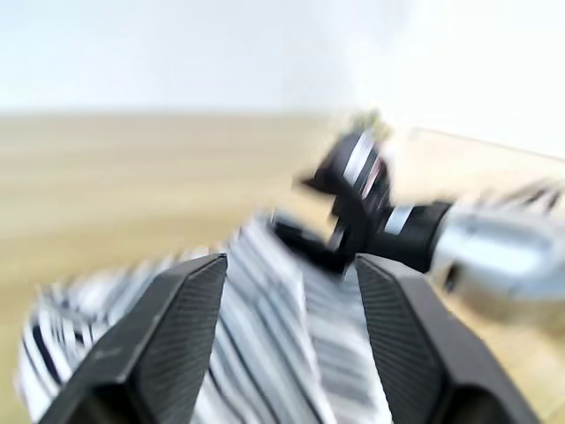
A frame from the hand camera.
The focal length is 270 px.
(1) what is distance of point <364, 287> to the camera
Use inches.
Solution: 4in
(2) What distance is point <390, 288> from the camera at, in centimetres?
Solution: 7cm
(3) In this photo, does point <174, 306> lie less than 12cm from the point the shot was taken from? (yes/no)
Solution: yes
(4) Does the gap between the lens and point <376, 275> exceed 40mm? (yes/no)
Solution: yes
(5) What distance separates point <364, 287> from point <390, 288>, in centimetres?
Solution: 2cm
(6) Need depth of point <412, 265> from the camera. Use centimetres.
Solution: 20cm
